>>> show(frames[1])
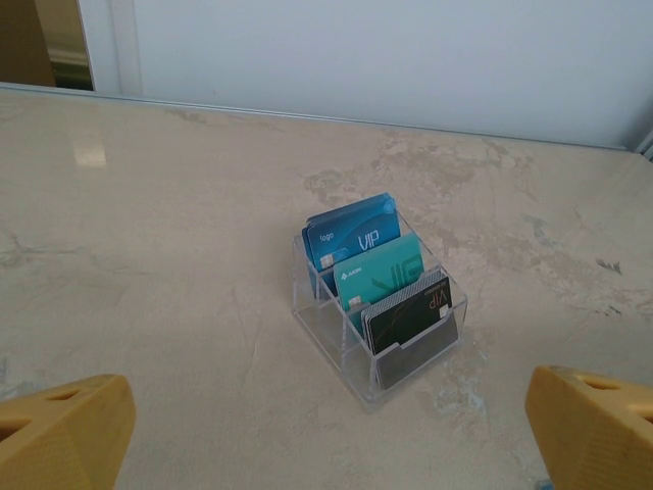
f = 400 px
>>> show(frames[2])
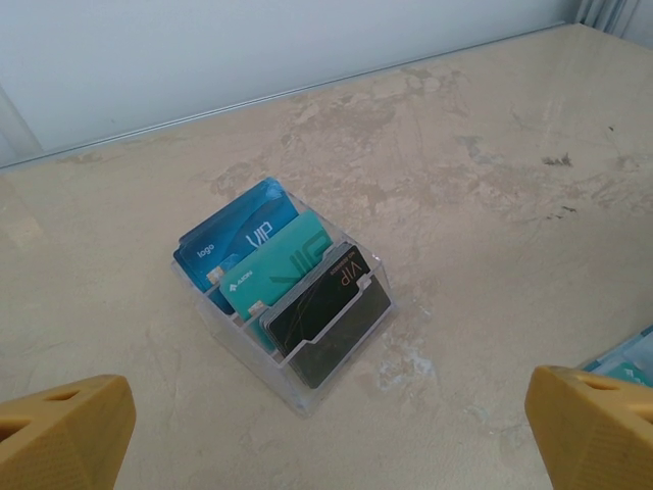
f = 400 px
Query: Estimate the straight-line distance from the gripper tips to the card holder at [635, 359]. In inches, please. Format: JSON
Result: {"estimate_in": 10.4}
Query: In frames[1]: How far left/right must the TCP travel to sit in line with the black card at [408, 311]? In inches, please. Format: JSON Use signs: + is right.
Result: {"right_in": 2.3}
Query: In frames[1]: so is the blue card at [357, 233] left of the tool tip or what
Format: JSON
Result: {"estimate": false}
